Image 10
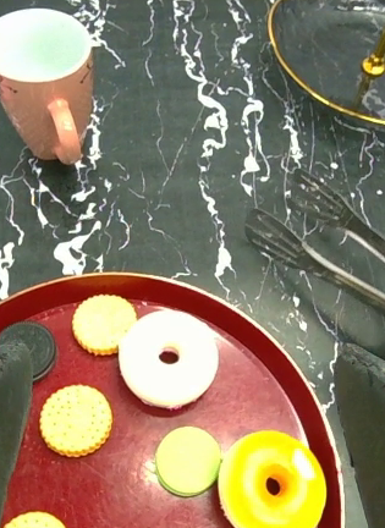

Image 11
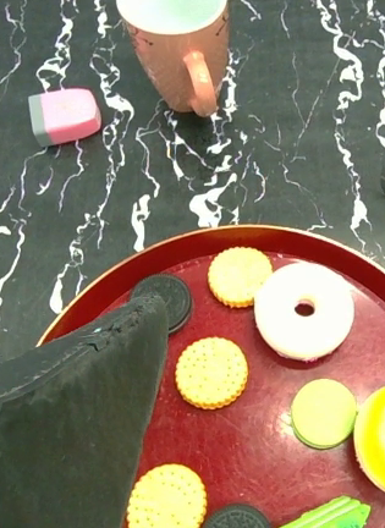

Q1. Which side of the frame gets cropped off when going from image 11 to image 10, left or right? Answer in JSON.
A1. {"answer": "left"}

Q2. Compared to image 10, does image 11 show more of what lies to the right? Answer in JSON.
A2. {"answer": "no"}

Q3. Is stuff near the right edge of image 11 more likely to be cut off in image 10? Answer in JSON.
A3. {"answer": "no"}

